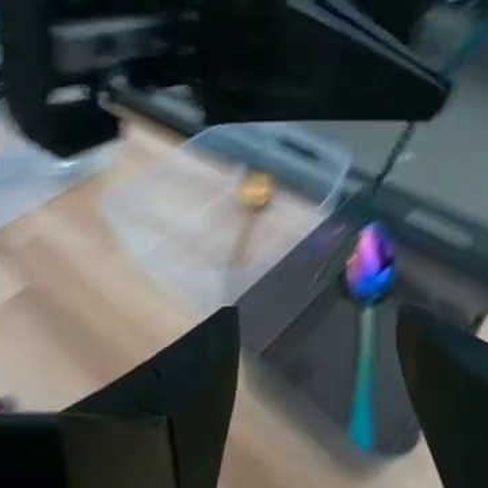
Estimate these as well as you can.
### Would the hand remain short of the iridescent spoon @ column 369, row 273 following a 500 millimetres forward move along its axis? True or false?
false

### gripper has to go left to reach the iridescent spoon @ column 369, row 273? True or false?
false

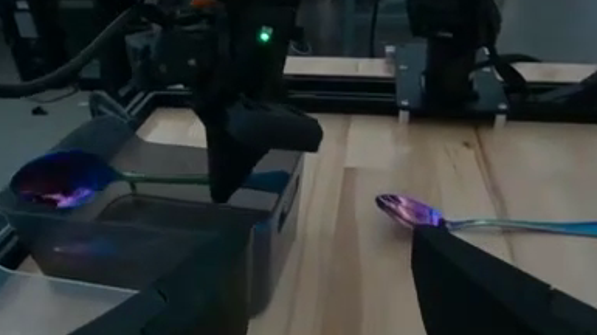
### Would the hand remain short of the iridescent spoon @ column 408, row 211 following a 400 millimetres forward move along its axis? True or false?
false

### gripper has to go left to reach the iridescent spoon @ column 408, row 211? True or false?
false

